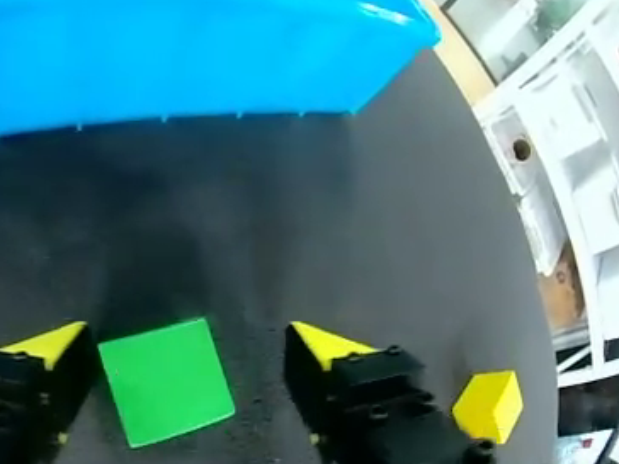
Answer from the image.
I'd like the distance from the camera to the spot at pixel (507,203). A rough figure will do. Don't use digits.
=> Ten inches.
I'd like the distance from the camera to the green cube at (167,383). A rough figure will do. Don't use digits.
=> Three inches.
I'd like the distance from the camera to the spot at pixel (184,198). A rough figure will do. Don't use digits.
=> Five inches.
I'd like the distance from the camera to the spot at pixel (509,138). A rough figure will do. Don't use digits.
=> Forty-five inches.
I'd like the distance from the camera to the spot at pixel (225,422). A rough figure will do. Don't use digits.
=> Four inches.
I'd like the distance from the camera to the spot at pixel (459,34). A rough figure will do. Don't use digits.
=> Eighty-nine inches.
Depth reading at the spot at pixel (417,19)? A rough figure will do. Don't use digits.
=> Five inches.
